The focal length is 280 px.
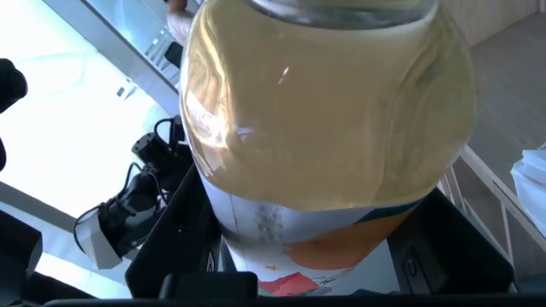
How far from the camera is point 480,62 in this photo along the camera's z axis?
2.200 ft

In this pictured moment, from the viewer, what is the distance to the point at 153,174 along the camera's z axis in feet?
1.610

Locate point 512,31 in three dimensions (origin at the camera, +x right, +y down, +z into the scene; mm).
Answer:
(592, -293, 672)

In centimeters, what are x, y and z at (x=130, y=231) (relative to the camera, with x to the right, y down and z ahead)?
(-26.0, 14.9, 51.2)

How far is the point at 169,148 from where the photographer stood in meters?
0.498

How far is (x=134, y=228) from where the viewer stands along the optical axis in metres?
0.511

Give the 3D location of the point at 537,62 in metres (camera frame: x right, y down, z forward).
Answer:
(0.573, -0.190, 0.588)

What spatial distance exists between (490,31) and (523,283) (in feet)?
2.529

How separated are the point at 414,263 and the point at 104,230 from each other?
552 millimetres

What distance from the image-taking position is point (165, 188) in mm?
497

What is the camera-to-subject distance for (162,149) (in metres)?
0.490

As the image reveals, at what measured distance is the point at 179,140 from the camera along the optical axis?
51.2cm

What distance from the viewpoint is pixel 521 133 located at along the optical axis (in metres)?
0.515

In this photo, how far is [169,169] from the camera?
49.6 cm
